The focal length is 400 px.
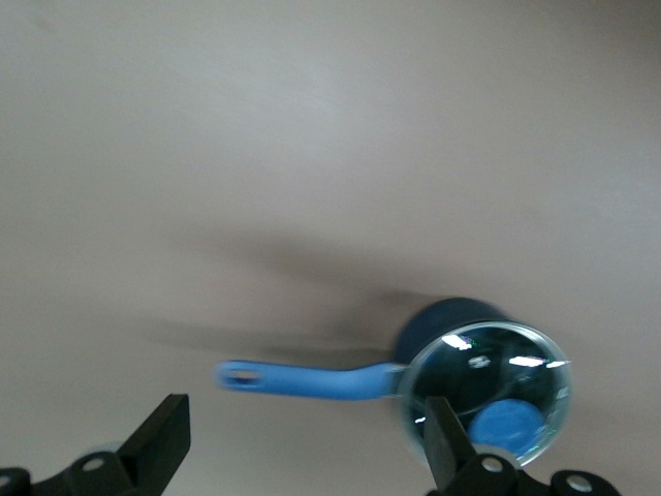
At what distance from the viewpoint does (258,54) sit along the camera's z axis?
39.8 centimetres

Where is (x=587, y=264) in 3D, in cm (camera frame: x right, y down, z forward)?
(29.4, 1.3, 46.1)

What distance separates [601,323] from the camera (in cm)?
47.7

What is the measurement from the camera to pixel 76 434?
1.548ft

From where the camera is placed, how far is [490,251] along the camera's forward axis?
452mm

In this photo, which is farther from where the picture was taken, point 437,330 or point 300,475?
point 300,475

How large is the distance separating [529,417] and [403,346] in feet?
0.446

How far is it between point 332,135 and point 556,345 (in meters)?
0.363

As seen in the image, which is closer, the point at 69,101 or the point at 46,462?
the point at 69,101

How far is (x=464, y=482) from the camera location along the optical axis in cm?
9.8

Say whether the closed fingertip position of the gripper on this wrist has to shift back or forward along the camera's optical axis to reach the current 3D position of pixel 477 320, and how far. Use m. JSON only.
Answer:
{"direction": "forward", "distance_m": 0.220}

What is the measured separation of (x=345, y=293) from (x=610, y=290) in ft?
1.034

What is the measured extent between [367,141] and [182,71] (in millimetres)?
198

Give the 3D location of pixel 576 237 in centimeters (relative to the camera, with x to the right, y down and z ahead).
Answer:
(27.8, -1.8, 45.4)

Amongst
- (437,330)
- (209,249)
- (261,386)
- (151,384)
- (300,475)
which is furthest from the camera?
(300,475)

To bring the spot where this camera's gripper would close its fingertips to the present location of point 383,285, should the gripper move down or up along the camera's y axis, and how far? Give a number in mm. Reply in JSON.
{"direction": "up", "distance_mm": 25}

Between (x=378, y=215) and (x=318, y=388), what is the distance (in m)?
0.189

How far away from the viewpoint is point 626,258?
1.516 ft

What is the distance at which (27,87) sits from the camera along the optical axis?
39.3cm

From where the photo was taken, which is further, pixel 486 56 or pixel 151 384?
pixel 151 384

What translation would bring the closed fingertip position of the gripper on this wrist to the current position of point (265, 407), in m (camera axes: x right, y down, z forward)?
(-0.071, 0.123, 0.312)

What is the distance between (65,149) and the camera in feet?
1.335

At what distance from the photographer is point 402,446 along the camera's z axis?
0.495 m

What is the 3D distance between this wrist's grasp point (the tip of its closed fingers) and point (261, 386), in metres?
0.221

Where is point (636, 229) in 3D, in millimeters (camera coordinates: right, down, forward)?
(348, -26, 455)

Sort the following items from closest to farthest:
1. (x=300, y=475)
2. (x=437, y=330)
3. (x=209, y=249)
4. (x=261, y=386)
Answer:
(x=261, y=386) < (x=437, y=330) < (x=209, y=249) < (x=300, y=475)

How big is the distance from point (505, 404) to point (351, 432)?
209 mm
